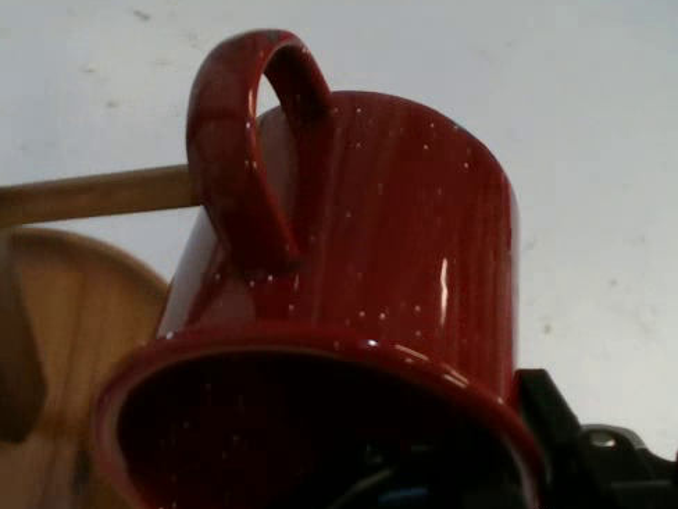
When you look at this picture and think about how far things are from the camera, which would you say is nearer, point (420, 63) or point (70, 430)?
The nearer one is point (70, 430).
When you look at this picture and think about how far things are from the camera, which would you say is nearer, point (127, 89) or point (585, 39)?
The nearer one is point (127, 89).
When you look at this picture and think about how far things are from the camera, which would you say is nearer, point (88, 86) or point (306, 234)?
The nearer one is point (306, 234).
How far apart are point (306, 234) and point (420, 63) in real space, point to point?
Somewhere around 13.4 inches.
